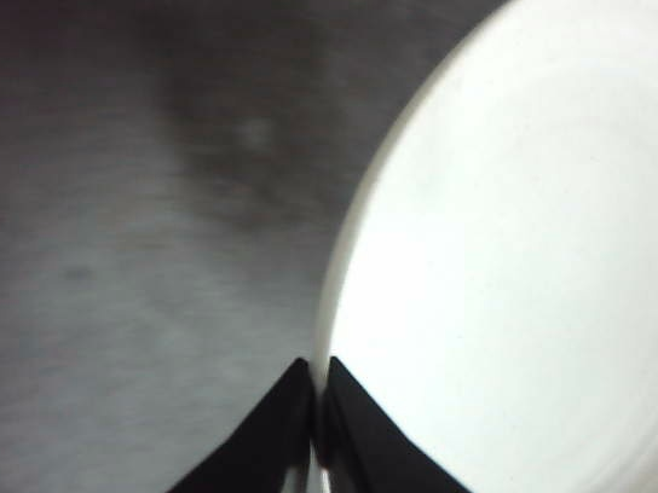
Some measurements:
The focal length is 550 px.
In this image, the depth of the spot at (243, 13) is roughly 21.3 cm.
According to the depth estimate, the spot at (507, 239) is 17.0 cm from the camera.
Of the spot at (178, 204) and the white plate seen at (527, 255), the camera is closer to the white plate seen at (527, 255).
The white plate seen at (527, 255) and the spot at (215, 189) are 12.1 cm apart.
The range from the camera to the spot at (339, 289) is 11.0 cm.
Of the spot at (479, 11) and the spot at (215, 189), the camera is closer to the spot at (215, 189).
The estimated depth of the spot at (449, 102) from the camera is 14.1 cm.
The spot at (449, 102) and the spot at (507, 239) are 5.1 cm apart.
